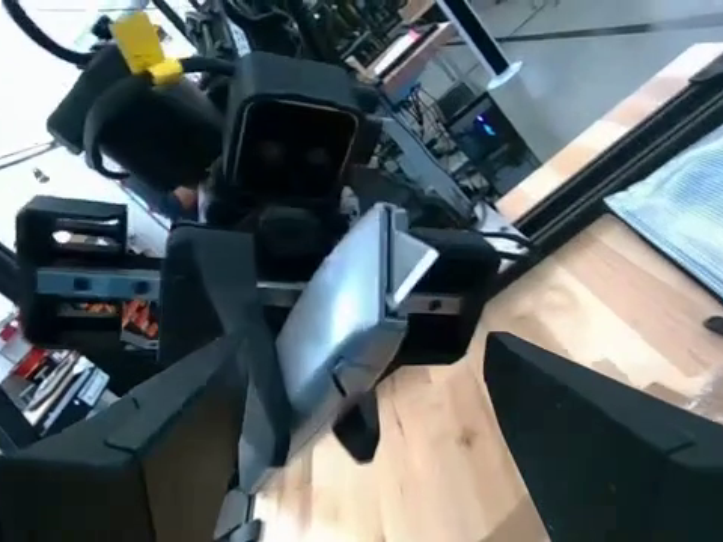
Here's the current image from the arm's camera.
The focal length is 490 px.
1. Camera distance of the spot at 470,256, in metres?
0.211
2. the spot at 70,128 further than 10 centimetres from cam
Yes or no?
yes
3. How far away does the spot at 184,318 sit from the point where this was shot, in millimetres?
154
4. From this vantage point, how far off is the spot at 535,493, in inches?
3.5
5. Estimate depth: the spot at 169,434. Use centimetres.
6.3
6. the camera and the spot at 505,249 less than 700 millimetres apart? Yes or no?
yes
